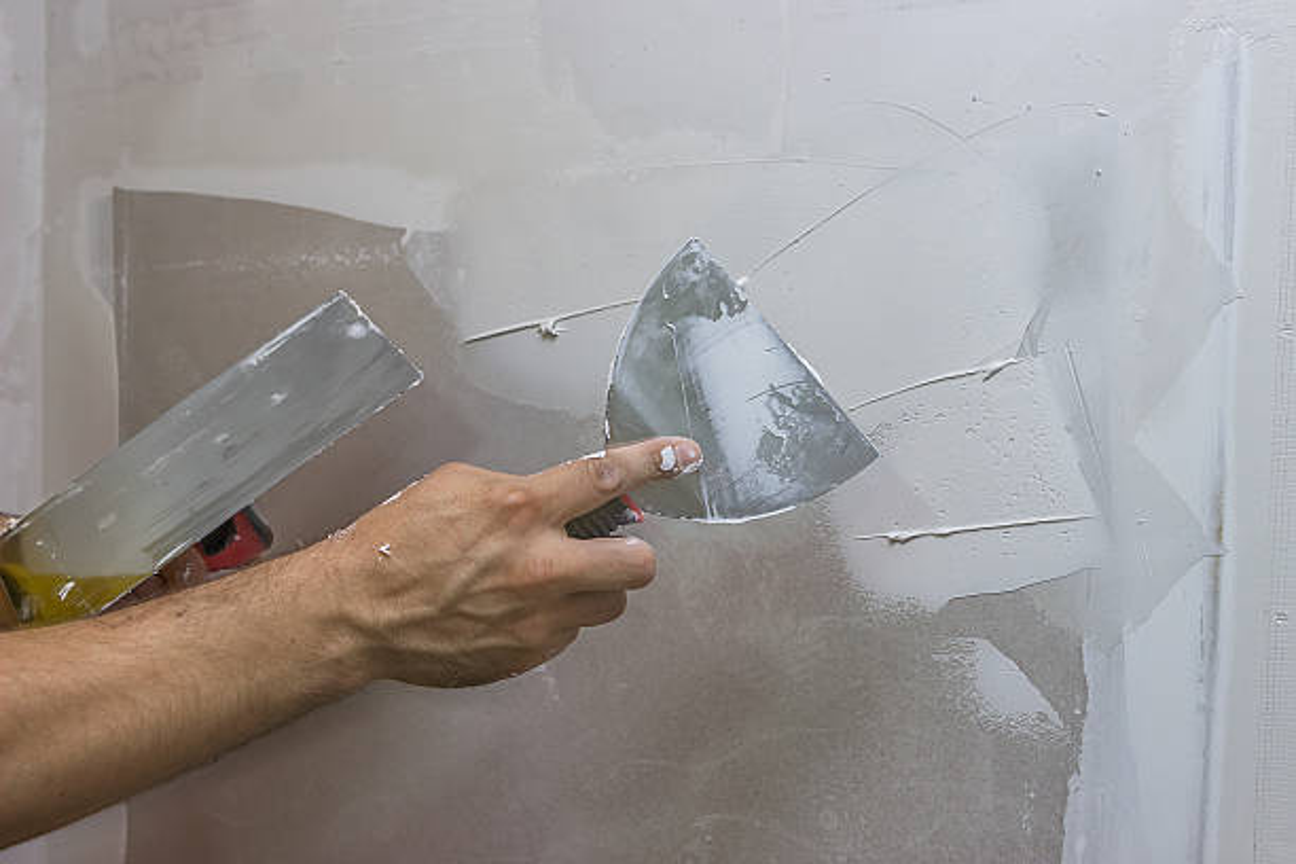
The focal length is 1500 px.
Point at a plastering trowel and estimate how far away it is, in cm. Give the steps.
Pixel: (721, 405)
Endpoints: (649, 289), (790, 507)
Size in pixels = √((790 − 649)² + (507 − 289)²) = 260 px
Real size ≈ 12.5 cm
Depth = focal length × real size ÷ size in pixels = 1500 × 12.5 ÷ 260 = 72.1 cm
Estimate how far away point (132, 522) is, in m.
0.76
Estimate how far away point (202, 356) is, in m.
0.87
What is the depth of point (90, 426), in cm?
90.5
